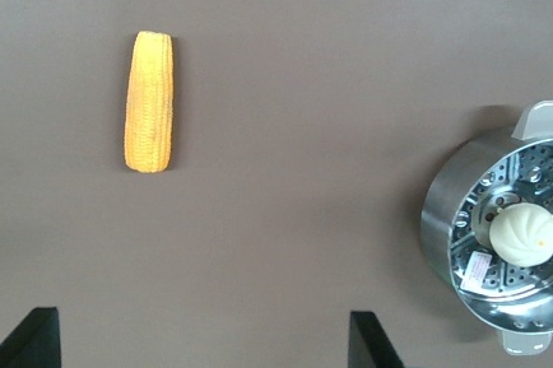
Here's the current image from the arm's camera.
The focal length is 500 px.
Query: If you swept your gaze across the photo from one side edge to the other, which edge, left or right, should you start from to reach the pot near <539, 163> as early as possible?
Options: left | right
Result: right
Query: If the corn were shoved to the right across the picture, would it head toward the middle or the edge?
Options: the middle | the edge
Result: the middle
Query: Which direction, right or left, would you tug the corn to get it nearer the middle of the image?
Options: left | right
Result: right
